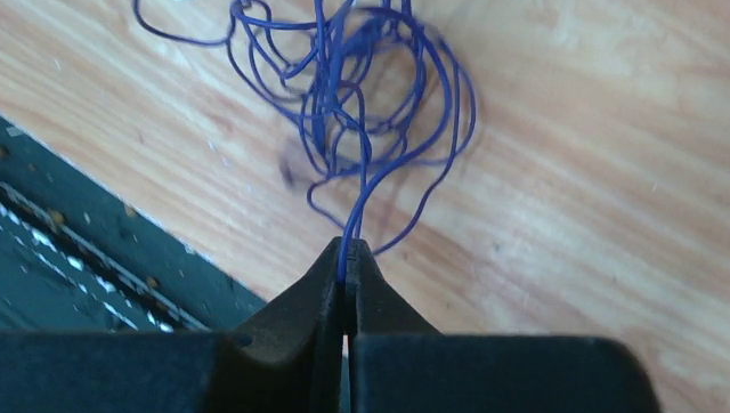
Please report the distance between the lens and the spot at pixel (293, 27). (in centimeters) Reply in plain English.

The distance between the lens and the spot at pixel (293, 27) is 22 cm.

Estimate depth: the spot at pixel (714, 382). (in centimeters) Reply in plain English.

The spot at pixel (714, 382) is at a depth of 20 cm.

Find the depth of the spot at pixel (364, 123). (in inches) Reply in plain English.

The spot at pixel (364, 123) lies at roughly 9 in from the camera.

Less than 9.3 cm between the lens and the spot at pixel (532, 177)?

no

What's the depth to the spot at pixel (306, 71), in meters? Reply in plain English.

In this image, the depth of the spot at pixel (306, 71) is roughly 0.22 m.

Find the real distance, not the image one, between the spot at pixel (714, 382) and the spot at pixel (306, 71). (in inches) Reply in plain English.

The real-world distance between the spot at pixel (714, 382) and the spot at pixel (306, 71) is approximately 8 in.

